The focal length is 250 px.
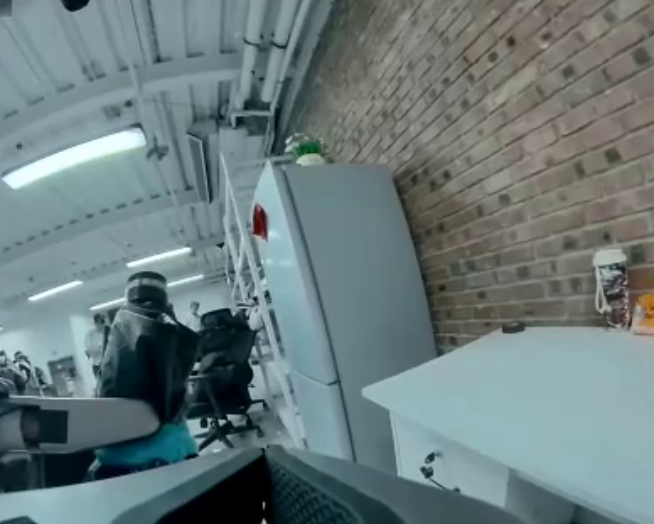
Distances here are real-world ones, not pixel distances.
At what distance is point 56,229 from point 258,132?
119.76 inches

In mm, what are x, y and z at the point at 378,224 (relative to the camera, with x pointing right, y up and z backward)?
(206, 150, -1065)

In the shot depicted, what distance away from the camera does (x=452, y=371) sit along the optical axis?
566 millimetres

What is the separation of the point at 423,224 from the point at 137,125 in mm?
1929

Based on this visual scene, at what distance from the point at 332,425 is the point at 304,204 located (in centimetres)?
82.5

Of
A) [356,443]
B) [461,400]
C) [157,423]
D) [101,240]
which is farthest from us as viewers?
[101,240]

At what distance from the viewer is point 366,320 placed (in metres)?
0.940

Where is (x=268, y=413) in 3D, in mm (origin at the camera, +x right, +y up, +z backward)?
(-524, -1475, -2148)

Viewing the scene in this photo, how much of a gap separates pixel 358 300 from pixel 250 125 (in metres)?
1.887

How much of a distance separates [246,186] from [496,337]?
1.469 metres

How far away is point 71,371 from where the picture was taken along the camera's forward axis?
90.54 inches

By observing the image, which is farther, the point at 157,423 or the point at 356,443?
the point at 356,443

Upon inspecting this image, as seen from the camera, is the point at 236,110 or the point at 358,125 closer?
the point at 358,125

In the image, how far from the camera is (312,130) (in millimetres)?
1847

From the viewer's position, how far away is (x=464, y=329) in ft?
3.287

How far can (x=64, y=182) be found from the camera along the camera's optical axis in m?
1.833

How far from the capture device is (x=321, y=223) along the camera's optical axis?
95.4 centimetres

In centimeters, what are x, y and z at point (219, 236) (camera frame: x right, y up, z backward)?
(-151.4, 41.0, -350.0)

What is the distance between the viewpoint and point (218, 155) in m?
2.365

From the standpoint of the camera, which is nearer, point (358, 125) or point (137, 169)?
point (358, 125)

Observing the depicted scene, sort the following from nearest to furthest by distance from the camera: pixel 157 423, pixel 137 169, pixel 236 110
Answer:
pixel 157 423 → pixel 236 110 → pixel 137 169

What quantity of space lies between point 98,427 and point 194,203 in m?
3.557

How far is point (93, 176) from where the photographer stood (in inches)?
79.24
